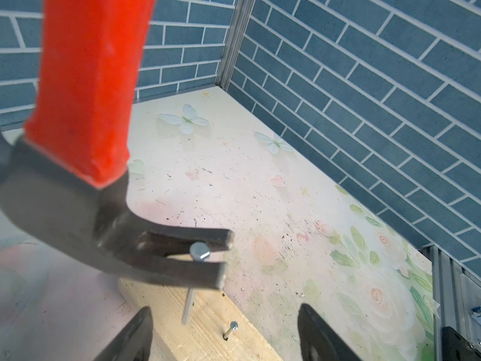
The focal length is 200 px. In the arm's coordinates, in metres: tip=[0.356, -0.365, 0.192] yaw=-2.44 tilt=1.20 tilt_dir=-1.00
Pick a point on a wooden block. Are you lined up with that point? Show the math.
Wooden block: pixel (194, 341)
Spot straight below the gripper: (178, 345)
Error right in the image ≈ 0.015 m
Error up in the image ≈ 0.004 m
Image right, in the arm's axes = (cos(yaw), sin(yaw)) = (cos(-2.44), sin(-2.44)) = (-0.764, -0.645)
Image up, in the arm's axes = (-sin(yaw), cos(yaw)) = (0.645, -0.764)
Move = error right · image right + error up · image up = 0.015 · (-0.764, -0.645) + 0.004 · (0.645, -0.764) = (-0.009, -0.013) m
New position = tip + move = (0.356, -0.365) + (-0.009, -0.013) = (0.347, -0.378) m
Length of the move = √((-0.009)² + (-0.013)²) = 0.016 m
Lined up (within 0.02 m)? 0.016 < 0.02, so yes
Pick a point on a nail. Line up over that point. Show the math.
Nail: pixel (234, 324)
Spot straight below the gripper: (178, 345)
Error right in the image ≈ 0.058 m
Error up in the image ≈ 0.020 m
Image right, in the arm's axes = (cos(yaw), sin(yaw)) = (cos(-2.44), sin(-2.44)) = (-0.764, -0.645)
Image up, in the arm's axes = (-sin(yaw), cos(yaw)) = (0.645, -0.764)
Move = error right · image right + error up · image up = 0.058 · (-0.764, -0.645) + 0.020 · (0.645, -0.764) = (-0.031, -0.053) m
New position = tip + move = (0.356, -0.365) + (-0.031, -0.053) = (0.325, -0.418) m
Length of the move = √((-0.031)² + (-0.053)²) = 0.061 m
Lined up before moving (within 0.02 m)? 0.061 ≥ 0.02, so no
